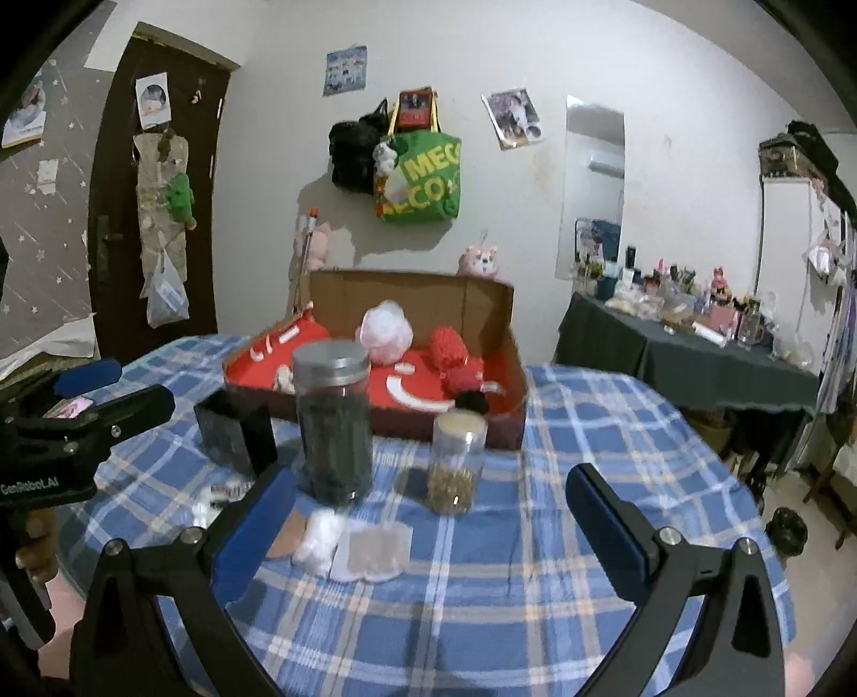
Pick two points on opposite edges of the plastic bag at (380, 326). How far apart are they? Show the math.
Actual span ≈ 8.6 cm
Edges: (370, 309), (400, 359)
Span in the image = √((400 − 370)² + (359 − 309)²) = 58 px
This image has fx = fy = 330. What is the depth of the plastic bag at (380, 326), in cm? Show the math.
Distance from the camera = focal length × actual span / span in the image = 330 × 8.6 / 58 = 48.9 cm
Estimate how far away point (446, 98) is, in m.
1.04
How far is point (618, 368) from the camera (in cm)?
85.2
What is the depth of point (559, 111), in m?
1.00
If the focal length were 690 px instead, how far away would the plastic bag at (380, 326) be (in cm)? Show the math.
Distance from the camera = focal length × actual span / span in the image = 690 × 8.6 / 58 = 102.3 cm
